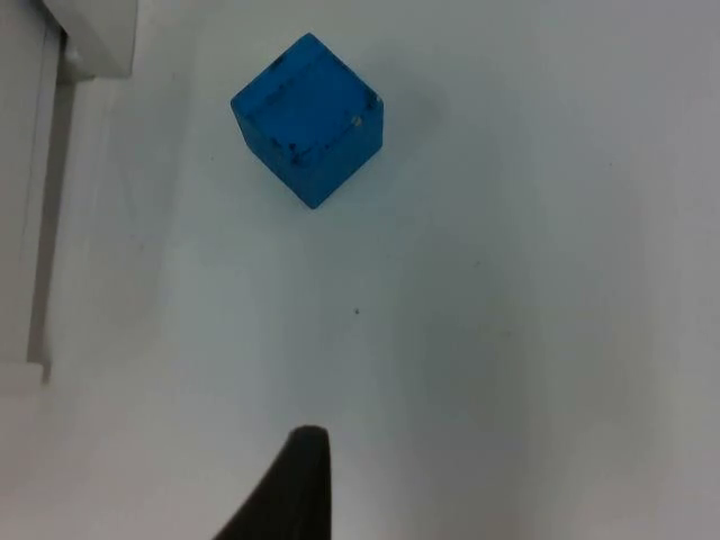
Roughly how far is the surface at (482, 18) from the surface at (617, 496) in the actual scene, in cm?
25.0 cm.
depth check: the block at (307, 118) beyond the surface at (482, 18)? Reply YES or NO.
NO.
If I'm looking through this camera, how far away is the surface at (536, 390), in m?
0.321 m.
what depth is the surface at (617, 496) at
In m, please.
0.308 m.
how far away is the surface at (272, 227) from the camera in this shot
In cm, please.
34.4 cm.
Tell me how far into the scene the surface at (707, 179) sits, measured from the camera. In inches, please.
13.5 in.
